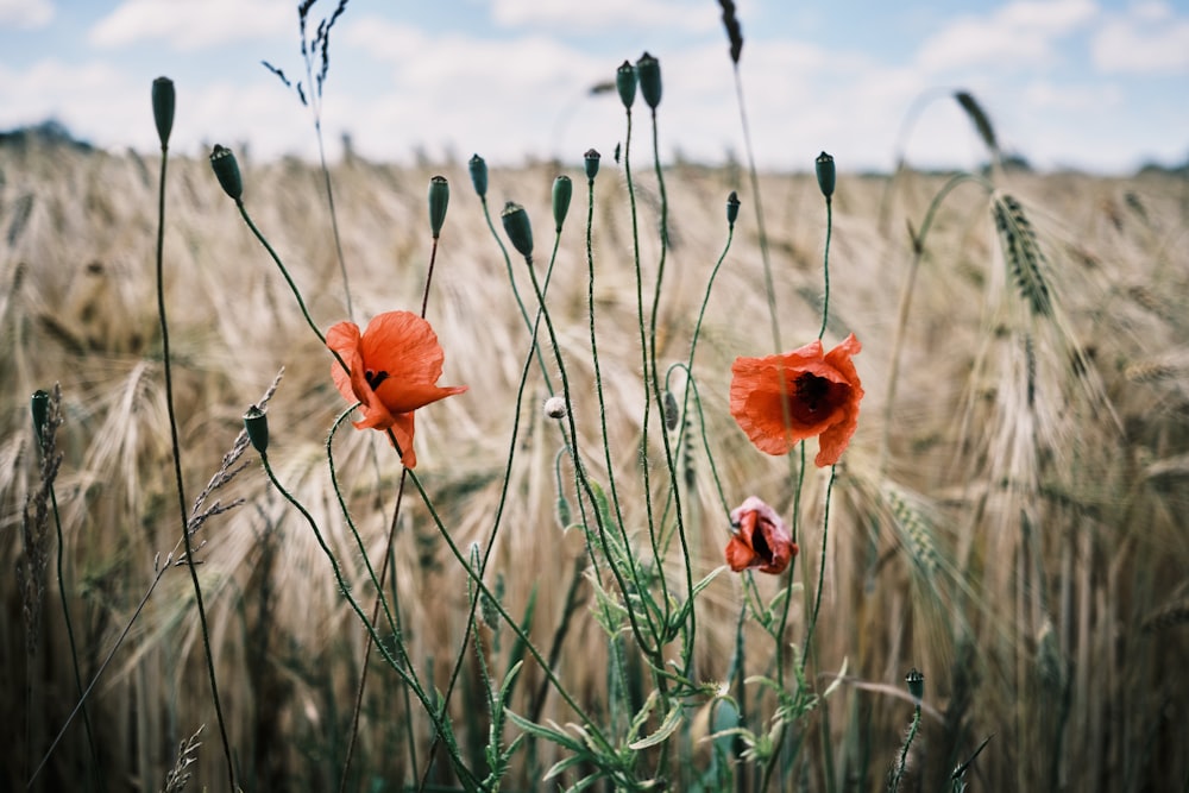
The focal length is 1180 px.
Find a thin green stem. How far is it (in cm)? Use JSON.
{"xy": [659, 403], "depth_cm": 34.5}
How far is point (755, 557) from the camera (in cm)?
40.3
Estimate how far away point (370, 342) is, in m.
0.37
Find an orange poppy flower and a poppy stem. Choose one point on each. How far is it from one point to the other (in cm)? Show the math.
Orange poppy flower: pixel (390, 372), depth ≈ 37.7 cm
Poppy stem: pixel (509, 618), depth ≈ 33.9 cm
Difference in the image plane ≈ 8.2 cm
Depth difference = 37.7 - 33.9 = 3.8 cm
Distance = √(difference in the image plane² + depth difference²) = √(8.2² + 3.8²) = 9.0 cm
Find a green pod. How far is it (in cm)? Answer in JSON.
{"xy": [163, 108], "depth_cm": 32.6}
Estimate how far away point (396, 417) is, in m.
0.35
